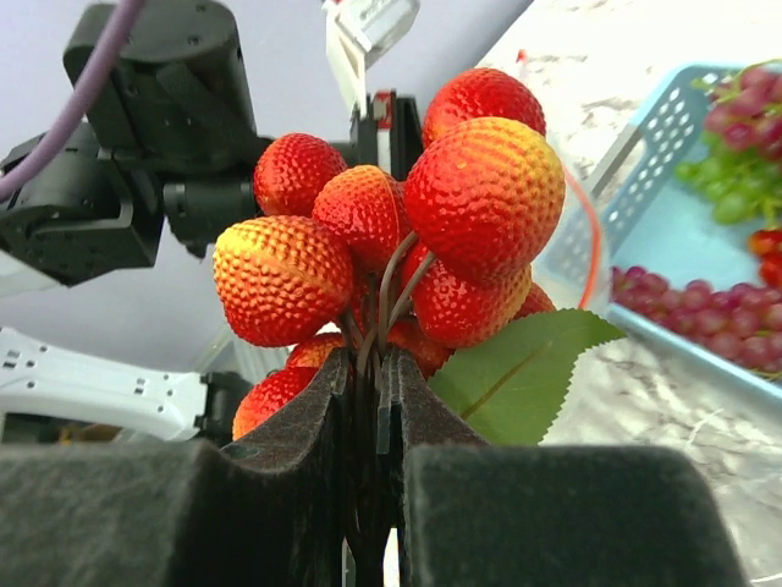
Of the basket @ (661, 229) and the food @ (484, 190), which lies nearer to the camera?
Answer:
the food
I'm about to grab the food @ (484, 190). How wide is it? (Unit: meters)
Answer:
0.036m
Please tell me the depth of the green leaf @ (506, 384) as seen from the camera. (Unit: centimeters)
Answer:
14.5cm
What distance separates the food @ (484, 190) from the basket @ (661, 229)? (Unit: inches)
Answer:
15.2in
